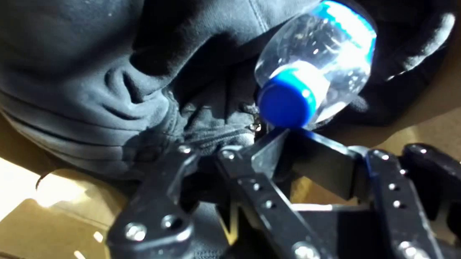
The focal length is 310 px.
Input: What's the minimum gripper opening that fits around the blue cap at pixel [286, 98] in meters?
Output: The blue cap at pixel [286, 98]: about 0.029 metres.
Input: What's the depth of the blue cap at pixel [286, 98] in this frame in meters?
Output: The blue cap at pixel [286, 98] sits about 0.154 metres away.
